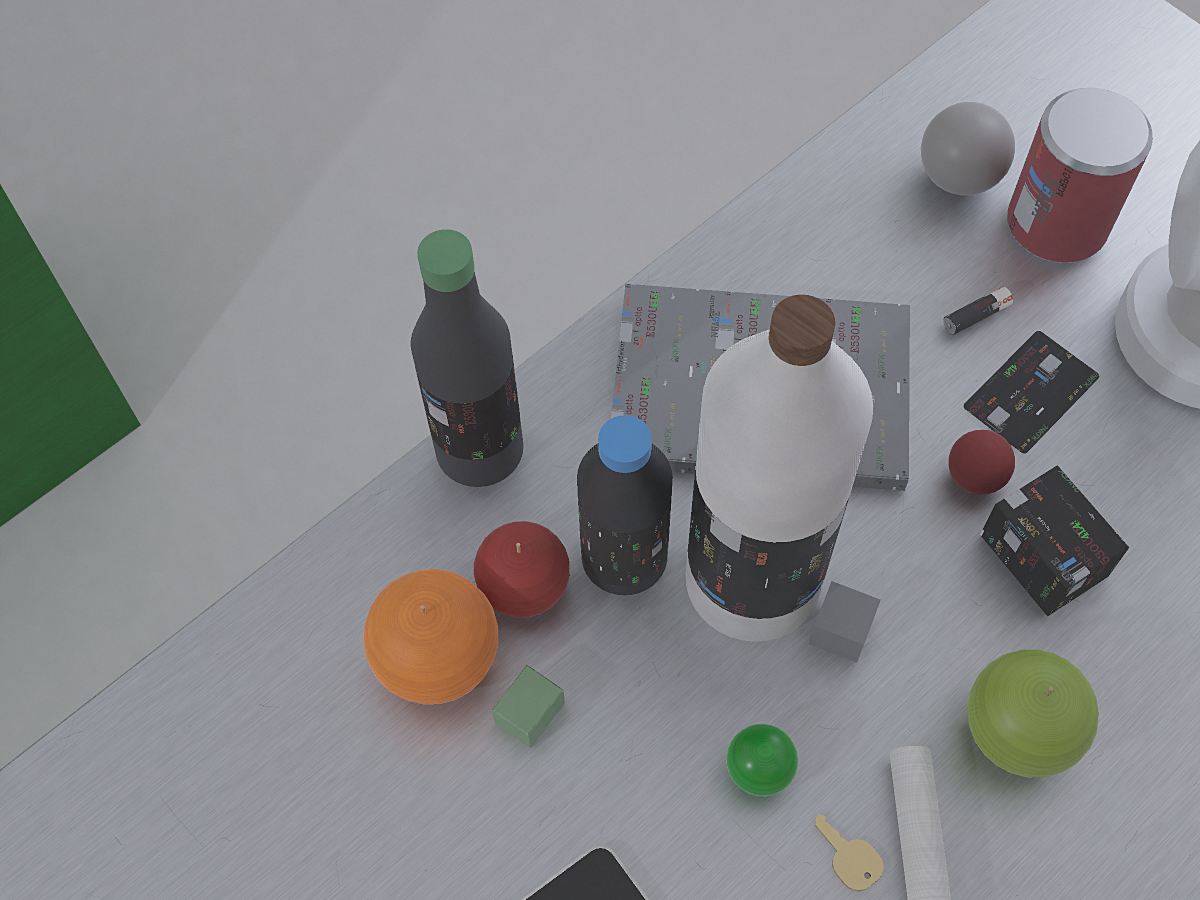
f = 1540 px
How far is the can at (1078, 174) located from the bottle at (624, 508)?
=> 0.394 meters
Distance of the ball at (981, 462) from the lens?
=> 0.991 meters
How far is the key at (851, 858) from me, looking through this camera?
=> 0.912 meters
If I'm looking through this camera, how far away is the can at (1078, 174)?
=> 1.019 meters
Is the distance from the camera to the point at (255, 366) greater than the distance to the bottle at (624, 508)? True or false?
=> true
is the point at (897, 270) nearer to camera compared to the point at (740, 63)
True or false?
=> true
